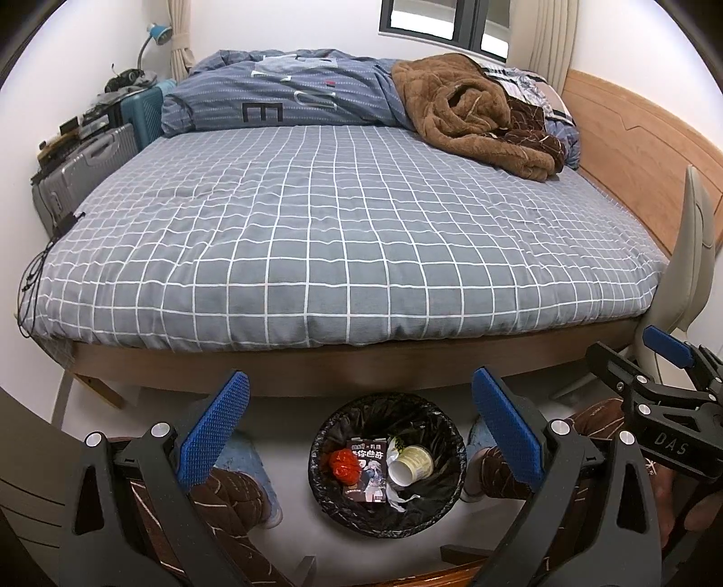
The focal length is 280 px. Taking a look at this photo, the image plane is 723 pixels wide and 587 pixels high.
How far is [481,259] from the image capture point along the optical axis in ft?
1.23

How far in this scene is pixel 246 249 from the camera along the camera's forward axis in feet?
1.12

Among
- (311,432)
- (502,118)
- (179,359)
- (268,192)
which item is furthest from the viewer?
(502,118)

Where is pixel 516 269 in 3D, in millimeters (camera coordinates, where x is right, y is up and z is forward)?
(242, 41, 377)

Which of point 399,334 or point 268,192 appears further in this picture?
point 268,192

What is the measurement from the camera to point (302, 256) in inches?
13.61

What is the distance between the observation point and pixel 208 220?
393mm

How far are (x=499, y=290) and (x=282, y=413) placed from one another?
63.2 centimetres

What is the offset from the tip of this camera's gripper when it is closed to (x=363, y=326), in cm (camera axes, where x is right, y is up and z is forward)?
(0.6, 0.0, 19.0)

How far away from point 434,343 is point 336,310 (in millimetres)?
171

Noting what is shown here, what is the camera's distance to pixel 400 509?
46.1 centimetres

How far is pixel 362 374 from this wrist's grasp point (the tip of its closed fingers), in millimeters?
322

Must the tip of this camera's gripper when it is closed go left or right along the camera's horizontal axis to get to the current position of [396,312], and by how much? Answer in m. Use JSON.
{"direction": "right", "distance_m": 0.045}

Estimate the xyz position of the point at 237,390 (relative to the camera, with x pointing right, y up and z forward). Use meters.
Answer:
(-0.053, -0.041, 0.109)

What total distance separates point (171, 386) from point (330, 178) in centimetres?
54.0

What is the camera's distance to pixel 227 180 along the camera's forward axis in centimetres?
49.9

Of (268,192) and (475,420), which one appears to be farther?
(475,420)

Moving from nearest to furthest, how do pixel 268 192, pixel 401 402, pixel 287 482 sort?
pixel 268 192 → pixel 401 402 → pixel 287 482

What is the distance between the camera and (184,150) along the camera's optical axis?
69.0 centimetres

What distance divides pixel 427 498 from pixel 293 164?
2.532ft

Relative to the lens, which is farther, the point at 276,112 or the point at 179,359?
the point at 276,112

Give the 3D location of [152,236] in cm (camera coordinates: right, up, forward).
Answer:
(-33.1, 9.5, 34.8)

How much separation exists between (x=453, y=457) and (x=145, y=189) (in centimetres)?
87.4

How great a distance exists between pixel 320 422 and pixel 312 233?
536 millimetres

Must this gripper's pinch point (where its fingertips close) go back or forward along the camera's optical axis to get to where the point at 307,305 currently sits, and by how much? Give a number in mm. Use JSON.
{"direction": "forward", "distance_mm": 186}

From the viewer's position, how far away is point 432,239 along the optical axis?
1.283 feet

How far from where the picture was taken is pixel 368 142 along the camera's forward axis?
0.77 meters
